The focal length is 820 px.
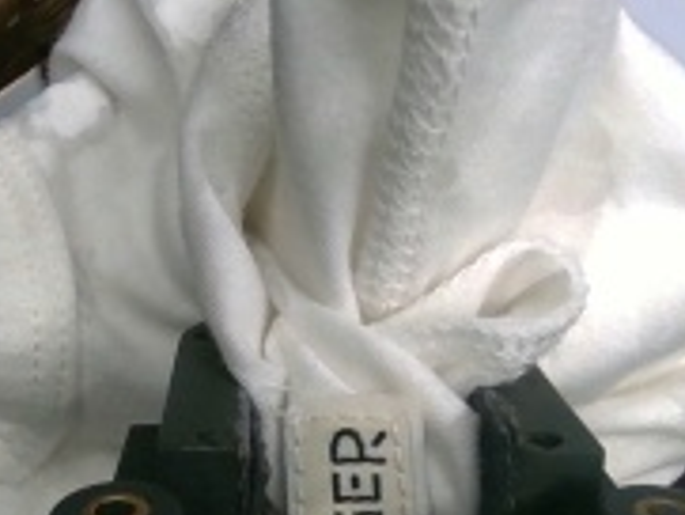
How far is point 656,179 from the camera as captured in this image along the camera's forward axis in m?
0.112

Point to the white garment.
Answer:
(357, 198)

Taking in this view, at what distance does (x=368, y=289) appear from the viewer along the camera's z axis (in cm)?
9.1

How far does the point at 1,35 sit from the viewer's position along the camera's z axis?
197mm

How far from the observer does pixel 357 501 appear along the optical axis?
8.4 cm

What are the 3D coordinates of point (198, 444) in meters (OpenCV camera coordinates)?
(-0.014, 0.018, 0.076)

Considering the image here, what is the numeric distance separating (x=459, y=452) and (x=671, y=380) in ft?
0.147

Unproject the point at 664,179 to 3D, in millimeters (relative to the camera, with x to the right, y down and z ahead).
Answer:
(41, -10, 112)

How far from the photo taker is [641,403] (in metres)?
0.111

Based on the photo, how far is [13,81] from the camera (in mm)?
210

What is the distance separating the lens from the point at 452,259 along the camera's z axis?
95 millimetres

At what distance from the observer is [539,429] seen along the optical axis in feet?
0.265

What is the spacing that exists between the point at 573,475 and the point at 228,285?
40 mm
